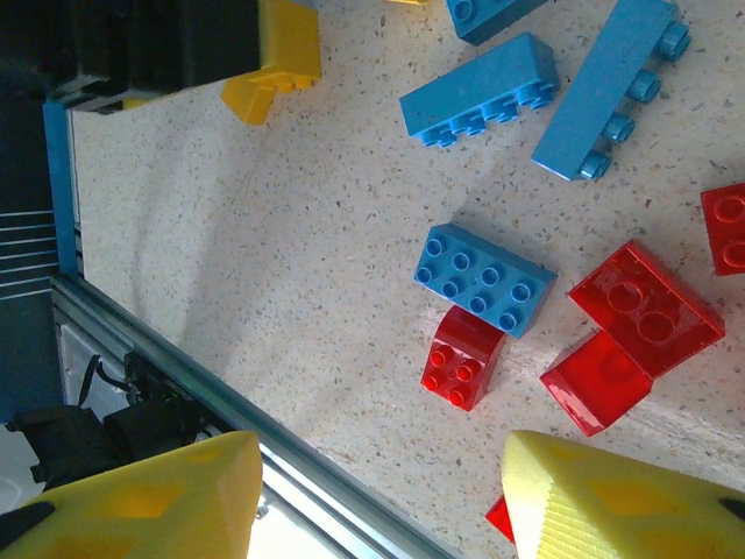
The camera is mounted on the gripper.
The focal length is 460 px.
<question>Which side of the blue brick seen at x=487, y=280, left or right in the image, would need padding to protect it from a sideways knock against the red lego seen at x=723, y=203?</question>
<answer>right</answer>
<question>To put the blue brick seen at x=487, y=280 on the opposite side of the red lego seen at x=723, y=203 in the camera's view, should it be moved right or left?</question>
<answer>right</answer>
